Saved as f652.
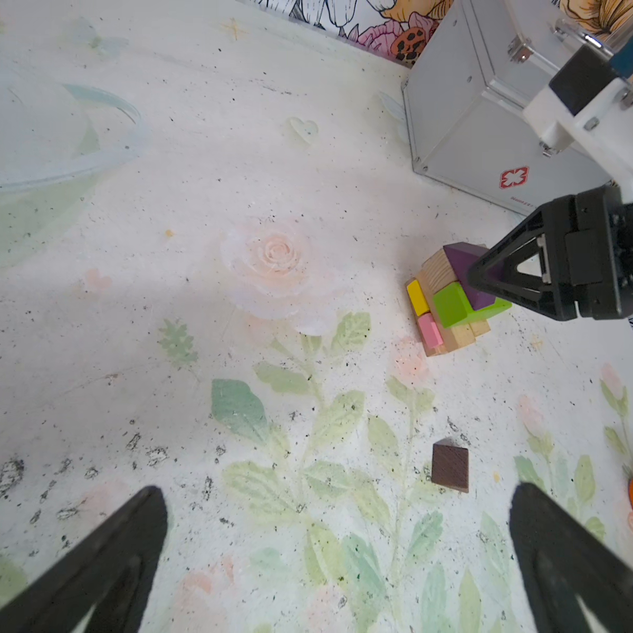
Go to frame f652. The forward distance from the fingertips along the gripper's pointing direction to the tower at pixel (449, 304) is 8.1 inches.
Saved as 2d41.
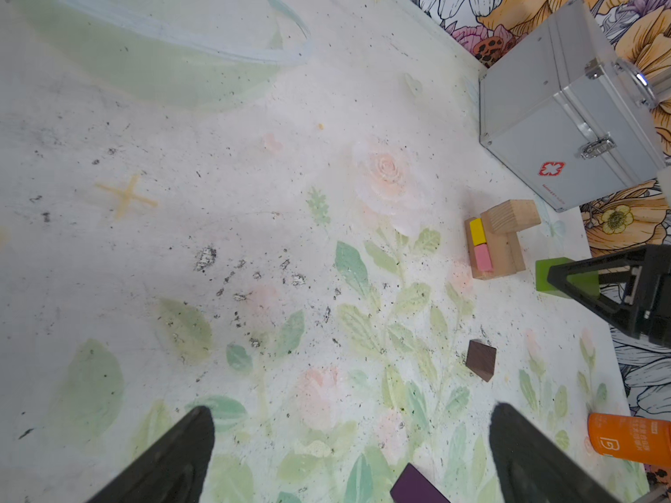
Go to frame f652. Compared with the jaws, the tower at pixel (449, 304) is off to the right.
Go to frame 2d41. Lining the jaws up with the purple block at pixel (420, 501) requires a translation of 2.1 inches to the right and 7.2 inches down.
